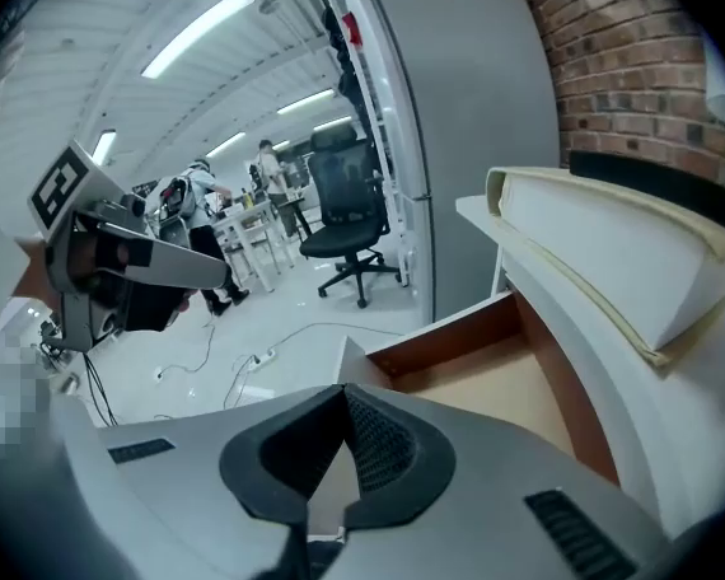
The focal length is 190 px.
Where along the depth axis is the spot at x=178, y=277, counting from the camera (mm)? 110
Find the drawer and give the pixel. x=519, y=375
